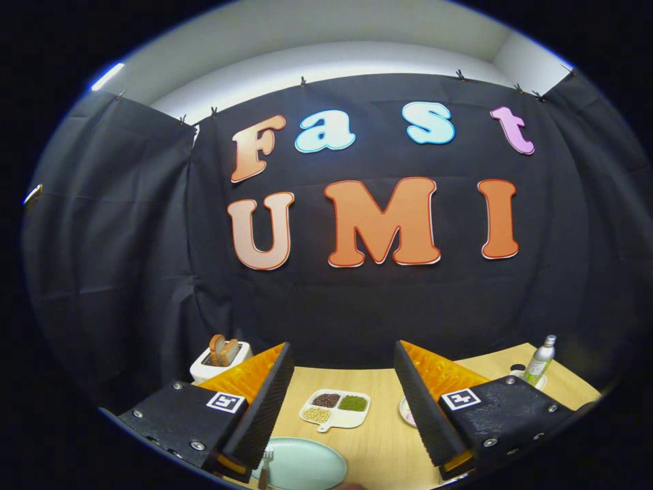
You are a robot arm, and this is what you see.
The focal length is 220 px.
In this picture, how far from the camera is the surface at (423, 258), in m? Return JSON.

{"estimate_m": 0.647}

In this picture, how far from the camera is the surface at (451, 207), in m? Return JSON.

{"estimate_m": 0.609}

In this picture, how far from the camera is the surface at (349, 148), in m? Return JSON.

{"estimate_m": 0.683}

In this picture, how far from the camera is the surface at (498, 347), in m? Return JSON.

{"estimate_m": 0.579}

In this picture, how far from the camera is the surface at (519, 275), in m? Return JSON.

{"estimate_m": 0.553}

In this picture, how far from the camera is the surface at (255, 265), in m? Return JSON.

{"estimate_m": 0.818}

